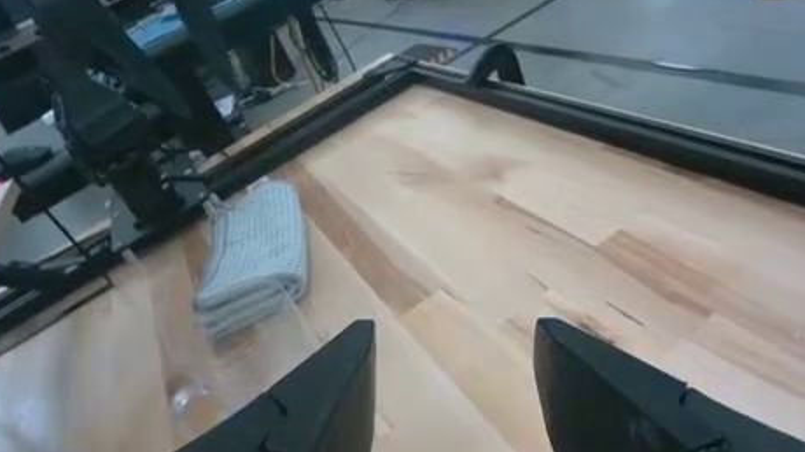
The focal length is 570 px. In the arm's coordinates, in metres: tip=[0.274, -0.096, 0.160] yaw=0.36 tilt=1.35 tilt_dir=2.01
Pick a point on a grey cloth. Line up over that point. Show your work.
Grey cloth: pixel (256, 267)
Going straight down, the gripper lands: below the picture
Gap right in the picture ≈ -0.200 m
Gap up in the picture ≈ 0.311 m
Picture right, in the arm's axes = (cos(yaw), sin(yaw)) = (cos(0.36), sin(0.36)) = (0.936, 0.352)
Picture up, in the arm's axes = (-sin(yaw), cos(yaw)) = (-0.352, 0.936)
Move = gap right * picture right + gap up * picture up = -0.200 * (0.936, 0.352) + 0.311 * (-0.352, 0.936) = (-0.297, 0.221) m
New position = tip + move = (0.274, -0.096) + (-0.297, 0.221) = (-0.023, 0.125) m
Distance to move = sqrt((-0.297)^2 + 0.221^2) = 0.370 m
Lined up to begin with (within 0.02 m)? 0.370 >= 0.02, so no
